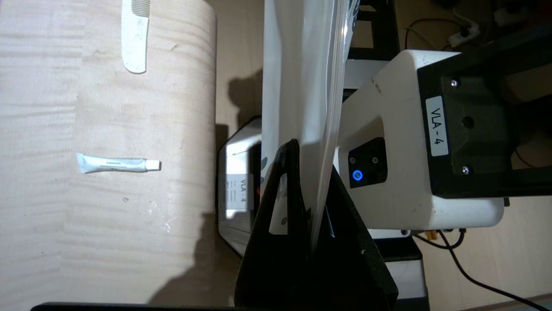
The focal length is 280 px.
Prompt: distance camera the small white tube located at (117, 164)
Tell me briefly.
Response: The small white tube located at (117, 164) sits about 26.3 centimeters away.

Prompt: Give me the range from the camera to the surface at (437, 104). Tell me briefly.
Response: Close to 18.7 centimeters.

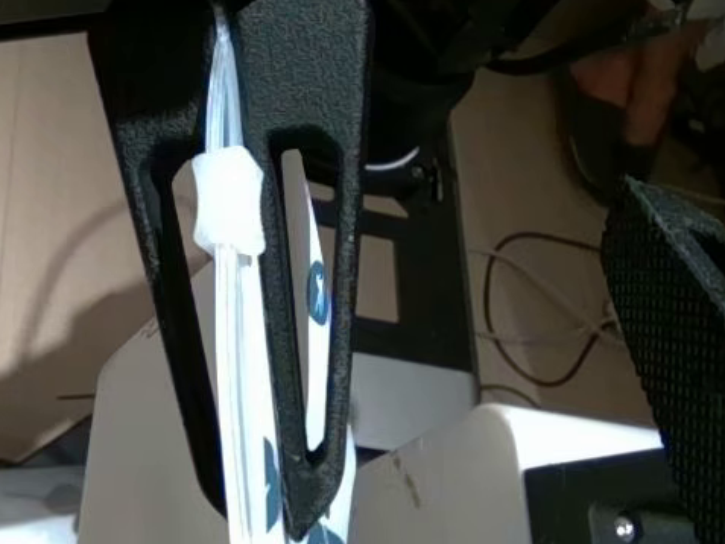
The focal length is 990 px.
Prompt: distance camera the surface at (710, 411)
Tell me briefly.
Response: The surface at (710, 411) sits about 10.4 centimeters away.

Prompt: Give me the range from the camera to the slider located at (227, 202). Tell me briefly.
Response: Close to 12.6 centimeters.

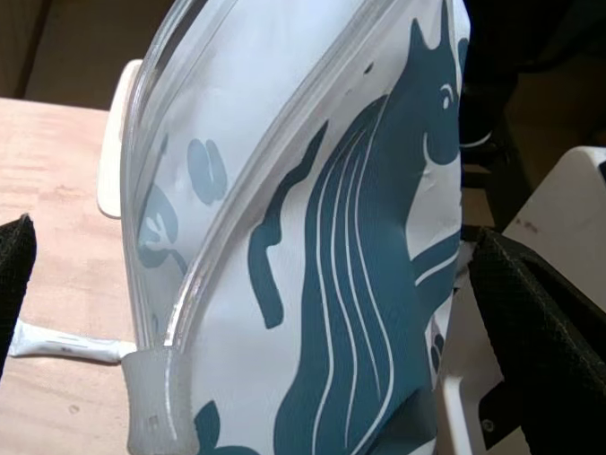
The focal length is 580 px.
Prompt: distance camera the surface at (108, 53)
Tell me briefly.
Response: The surface at (108, 53) sits about 163.8 centimeters away.

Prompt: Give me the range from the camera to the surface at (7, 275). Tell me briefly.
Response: Close to 9.9 centimeters.

